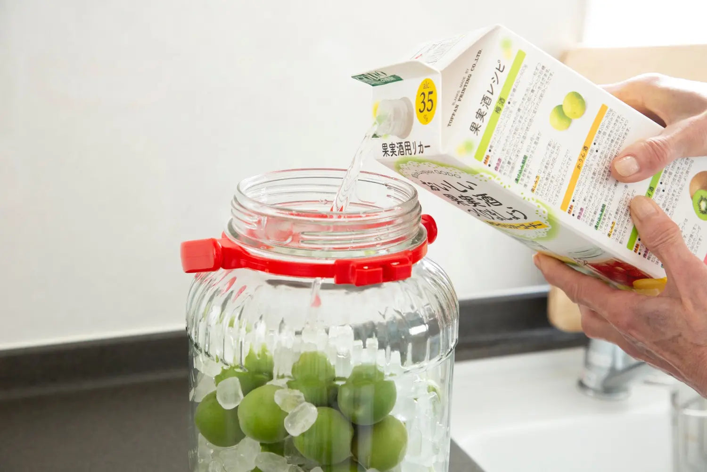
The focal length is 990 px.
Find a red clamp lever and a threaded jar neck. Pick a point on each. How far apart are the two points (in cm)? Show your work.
Red clamp lever: at (325, 269), depth: about 58.8 cm
Threaded jar neck: at (313, 219), depth: about 59.6 cm
Gap in the image plane: about 3.1 cm
Depth gap = 59.6 - 58.8 = 0.8 cm
Straight-line distance = sqrt(gap in the image plane^2 + depth gap^2) = sqrt(3.1^2 + 0.8^2) = 3.2 cm
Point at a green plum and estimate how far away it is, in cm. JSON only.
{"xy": [366, 395], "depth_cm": 60.0}
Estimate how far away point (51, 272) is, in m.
0.871
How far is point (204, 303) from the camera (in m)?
0.654
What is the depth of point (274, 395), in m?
0.592
